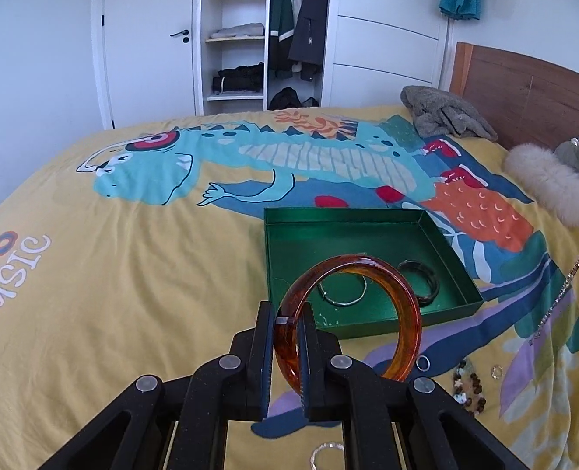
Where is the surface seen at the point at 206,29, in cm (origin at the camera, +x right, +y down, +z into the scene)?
(-47.6, -120.5, 118.2)

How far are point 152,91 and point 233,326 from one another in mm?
2229

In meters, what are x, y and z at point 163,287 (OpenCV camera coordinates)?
(-0.171, 0.072, 0.335)

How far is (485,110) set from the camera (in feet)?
2.96

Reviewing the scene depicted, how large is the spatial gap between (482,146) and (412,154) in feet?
0.82

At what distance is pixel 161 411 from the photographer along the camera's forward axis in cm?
5.6

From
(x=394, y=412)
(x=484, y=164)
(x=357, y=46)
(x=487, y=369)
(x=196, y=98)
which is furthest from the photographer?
(x=196, y=98)

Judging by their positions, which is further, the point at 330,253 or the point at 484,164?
the point at 484,164

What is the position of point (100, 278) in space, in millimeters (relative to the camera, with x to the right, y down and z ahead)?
(-287, 65, 332)

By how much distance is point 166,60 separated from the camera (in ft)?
5.33

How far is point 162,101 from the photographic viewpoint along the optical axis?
1845 mm

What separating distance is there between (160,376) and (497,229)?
2.037 feet

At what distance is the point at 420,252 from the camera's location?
0.42 metres

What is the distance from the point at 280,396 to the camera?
24.2cm

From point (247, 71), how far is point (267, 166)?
1185 millimetres

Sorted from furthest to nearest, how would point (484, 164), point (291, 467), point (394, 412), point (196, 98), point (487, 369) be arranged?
point (196, 98) > point (484, 164) > point (487, 369) > point (291, 467) > point (394, 412)

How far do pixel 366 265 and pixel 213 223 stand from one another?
0.36 metres

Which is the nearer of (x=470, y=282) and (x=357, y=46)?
(x=470, y=282)

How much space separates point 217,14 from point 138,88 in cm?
92.2

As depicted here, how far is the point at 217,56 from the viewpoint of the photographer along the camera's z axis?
1.48 meters

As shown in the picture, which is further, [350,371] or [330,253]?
[330,253]

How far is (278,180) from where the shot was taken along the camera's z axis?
1.853ft

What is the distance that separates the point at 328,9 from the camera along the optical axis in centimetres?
105.9
